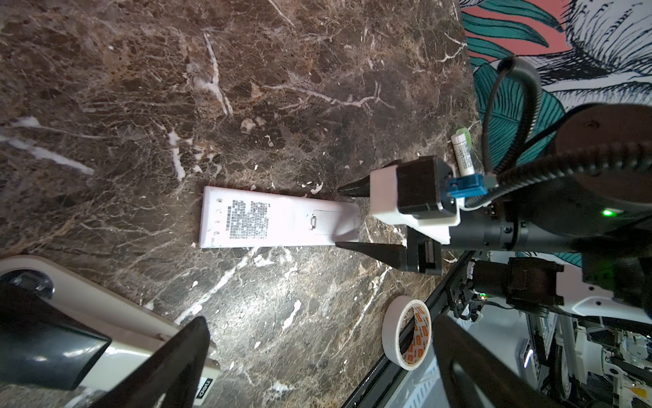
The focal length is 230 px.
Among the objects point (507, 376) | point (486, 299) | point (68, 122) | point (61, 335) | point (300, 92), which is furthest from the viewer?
point (486, 299)

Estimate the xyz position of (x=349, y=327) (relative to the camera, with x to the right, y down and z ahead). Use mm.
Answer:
(39, 160, 298)

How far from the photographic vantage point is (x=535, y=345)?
733 mm

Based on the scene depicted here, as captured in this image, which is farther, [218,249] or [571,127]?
[218,249]

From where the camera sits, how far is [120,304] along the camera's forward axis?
0.534 feet

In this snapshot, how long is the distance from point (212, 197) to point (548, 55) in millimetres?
749

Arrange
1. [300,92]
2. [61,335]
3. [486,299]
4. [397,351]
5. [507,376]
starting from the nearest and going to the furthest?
[507,376] < [61,335] < [300,92] < [397,351] < [486,299]

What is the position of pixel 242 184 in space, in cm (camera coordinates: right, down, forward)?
(-7.6, -1.1, 22.7)

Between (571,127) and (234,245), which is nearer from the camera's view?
(571,127)

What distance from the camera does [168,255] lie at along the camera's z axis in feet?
0.618

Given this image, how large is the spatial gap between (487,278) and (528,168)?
0.432 m

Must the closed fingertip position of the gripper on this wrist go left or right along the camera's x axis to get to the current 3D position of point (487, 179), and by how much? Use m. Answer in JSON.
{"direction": "right", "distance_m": 0.097}

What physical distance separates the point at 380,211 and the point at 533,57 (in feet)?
2.229

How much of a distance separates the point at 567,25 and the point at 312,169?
648mm

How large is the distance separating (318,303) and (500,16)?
29.18 inches

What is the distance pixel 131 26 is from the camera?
0.593ft

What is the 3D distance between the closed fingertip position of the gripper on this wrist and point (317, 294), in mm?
187

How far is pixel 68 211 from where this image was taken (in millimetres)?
156

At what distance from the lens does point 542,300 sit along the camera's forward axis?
369 mm

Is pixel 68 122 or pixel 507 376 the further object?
pixel 68 122

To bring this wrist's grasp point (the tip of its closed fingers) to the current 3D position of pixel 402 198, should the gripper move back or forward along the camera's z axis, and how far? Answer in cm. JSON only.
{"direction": "forward", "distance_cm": 4.3}

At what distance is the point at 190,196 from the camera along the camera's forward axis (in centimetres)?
20.0

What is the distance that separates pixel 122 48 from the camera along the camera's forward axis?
0.177 m

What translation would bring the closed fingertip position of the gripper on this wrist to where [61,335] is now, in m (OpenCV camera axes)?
(-0.128, 0.014, 0.020)

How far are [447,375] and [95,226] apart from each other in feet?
0.743

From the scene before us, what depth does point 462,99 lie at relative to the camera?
1.743 ft

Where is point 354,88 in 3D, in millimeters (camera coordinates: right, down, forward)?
(50, -143, 323)
